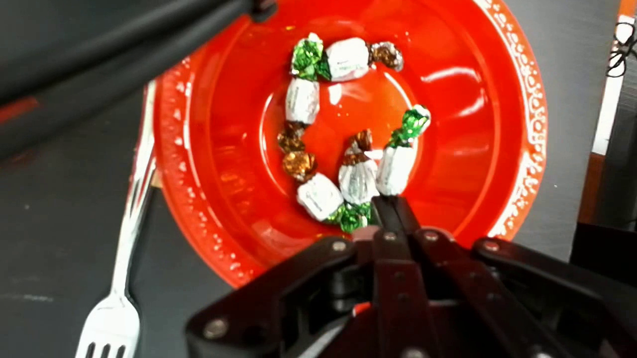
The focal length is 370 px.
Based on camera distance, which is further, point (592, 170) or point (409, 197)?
point (592, 170)

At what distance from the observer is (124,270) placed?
0.614 feet

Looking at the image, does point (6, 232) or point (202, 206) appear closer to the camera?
point (202, 206)

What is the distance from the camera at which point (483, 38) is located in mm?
177

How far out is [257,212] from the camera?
172 mm

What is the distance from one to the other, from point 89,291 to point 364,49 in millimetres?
187

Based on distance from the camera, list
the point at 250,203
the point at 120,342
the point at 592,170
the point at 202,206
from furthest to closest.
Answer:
1. the point at 592,170
2. the point at 120,342
3. the point at 250,203
4. the point at 202,206

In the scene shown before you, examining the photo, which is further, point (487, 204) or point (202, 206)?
point (487, 204)

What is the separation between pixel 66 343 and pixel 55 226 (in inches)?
2.37

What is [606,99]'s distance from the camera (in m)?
1.14

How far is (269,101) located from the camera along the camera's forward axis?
0.19m

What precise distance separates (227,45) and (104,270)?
13.0 cm

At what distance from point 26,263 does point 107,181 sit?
0.182ft

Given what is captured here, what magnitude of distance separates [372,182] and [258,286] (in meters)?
0.10

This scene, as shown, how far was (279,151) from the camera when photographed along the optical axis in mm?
190

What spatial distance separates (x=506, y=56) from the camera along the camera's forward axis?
17.6 cm

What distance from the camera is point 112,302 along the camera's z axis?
188 millimetres

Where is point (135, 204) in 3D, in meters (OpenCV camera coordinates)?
(-0.094, 0.012, 0.185)

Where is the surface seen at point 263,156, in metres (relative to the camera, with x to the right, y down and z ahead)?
(-0.030, -0.012, 0.188)

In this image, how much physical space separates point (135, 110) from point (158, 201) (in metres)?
0.05

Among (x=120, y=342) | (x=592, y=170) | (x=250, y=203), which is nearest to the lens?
(x=250, y=203)

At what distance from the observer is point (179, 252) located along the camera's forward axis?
0.641 ft

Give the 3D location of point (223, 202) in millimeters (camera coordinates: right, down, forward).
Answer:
(-41, 10, 155)
